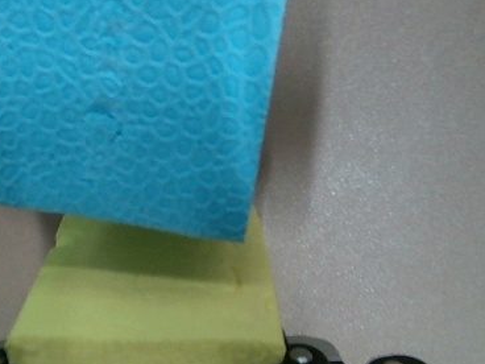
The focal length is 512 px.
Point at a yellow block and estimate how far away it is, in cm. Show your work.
Location: (152, 331)
Edge pixels: (12, 330), (280, 321)
Size in pixels = √((280 - 12)² + (330 - 321)²) = 268 px
Actual size ≈ 5.9 cm
Distance = focal length · actual size / size in pixels = 512 · 5.9 / 268 = 11.3 cm
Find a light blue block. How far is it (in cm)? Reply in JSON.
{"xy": [120, 106], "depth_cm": 10.0}
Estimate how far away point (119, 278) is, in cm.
12.7
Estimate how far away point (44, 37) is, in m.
0.097
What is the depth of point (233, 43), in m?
0.094
